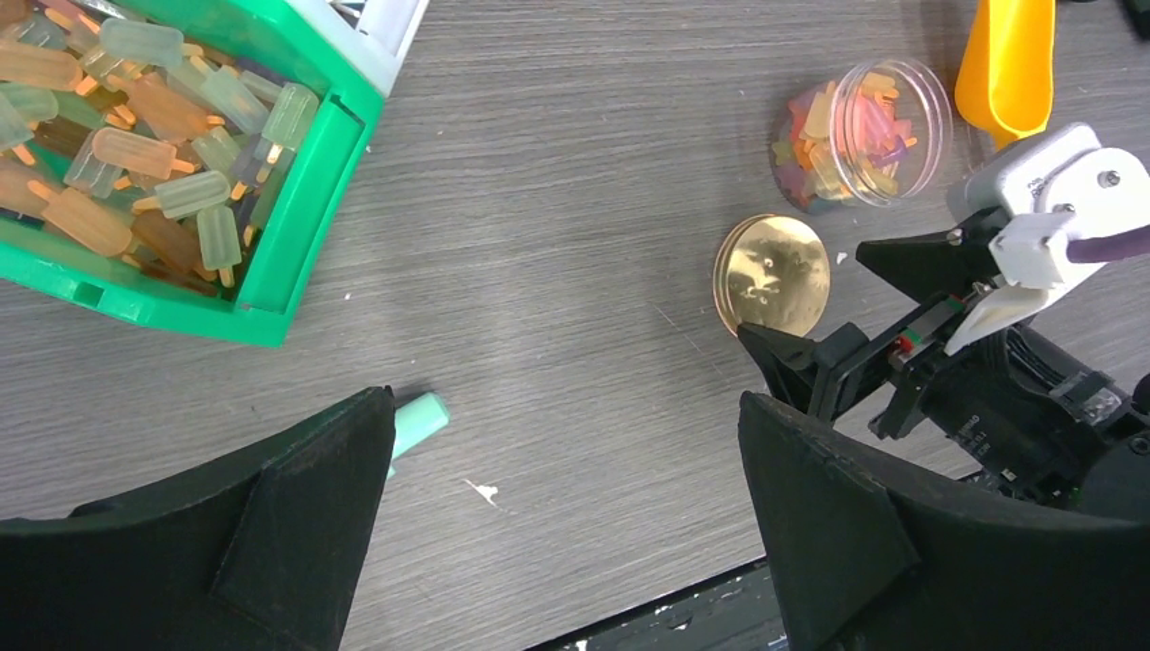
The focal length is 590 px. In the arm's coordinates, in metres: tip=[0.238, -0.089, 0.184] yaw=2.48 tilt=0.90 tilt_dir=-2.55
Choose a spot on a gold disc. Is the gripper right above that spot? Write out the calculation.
Gold disc: pixel (772, 265)
Going straight down, the gripper lands at: (450, 352)
Gap right in the picture ≈ 0.198 m
Gap up in the picture ≈ 0.050 m
Picture right, in the arm's axes = (cos(yaw), sin(yaw)) = (cos(2.48), sin(2.48)) = (-0.789, 0.614)
Picture up, in the arm's axes = (-sin(yaw), cos(yaw)) = (-0.614, -0.789)
Move = gap right × picture right + gap up × picture up = 0.198 × (-0.789, 0.614) + 0.050 × (-0.614, -0.789) = (-0.187, 0.082) m
New position = tip + move = (0.238, -0.089) + (-0.187, 0.082) = (0.051, -0.007) m
Distance to move = √((-0.187)² + 0.082²) = 0.204 m
Lined up (within 0.02 m)? 0.204 ≥ 0.02, so no
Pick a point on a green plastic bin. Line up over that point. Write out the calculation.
Green plastic bin: pixel (265, 30)
Going straight down, the gripper lands at: (450, 352)
Gap right in the picture ≈ -0.078 m
Gap up in the picture ≈ 0.123 m
Picture right, in the arm's axes = (cos(yaw), sin(yaw)) = (cos(2.48), sin(2.48)) = (-0.789, 0.614)
Picture up, in the arm's axes = (-sin(yaw), cos(yaw)) = (-0.614, -0.789)
Move = gap right × picture right + gap up × picture up = -0.078 × (-0.789, 0.614) + 0.123 × (-0.614, -0.789) = (-0.014, -0.145) m
New position = tip + move = (0.238, -0.089) + (-0.014, -0.145) = (0.224, -0.234) m
Distance to move = √((-0.014)² + (-0.145)²) = 0.146 m
Lined up before the move (within 0.02 m)? 0.146 ≥ 0.02, so no
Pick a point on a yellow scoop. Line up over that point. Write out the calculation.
Yellow scoop: pixel (1004, 91)
Going straight down, the gripper lands at: (450, 352)
Gap right in the picture ≈ 0.378 m
Gap up in the picture ≈ 0.175 m
Picture right, in the arm's axes = (cos(yaw), sin(yaw)) = (cos(2.48), sin(2.48)) = (-0.789, 0.614)
Picture up, in the arm's axes = (-sin(yaw), cos(yaw)) = (-0.614, -0.789)
Move = gap right × picture right + gap up × picture up = 0.378 × (-0.789, 0.614) + 0.175 × (-0.614, -0.789) = (-0.406, 0.094) m
New position = tip + move = (0.238, -0.089) + (-0.406, 0.094) = (-0.168, 0.005) m
Distance to move = √((-0.406)² + 0.094²) = 0.417 m
Lined up before the move (within 0.02 m)? 0.417 ≥ 0.02, so no
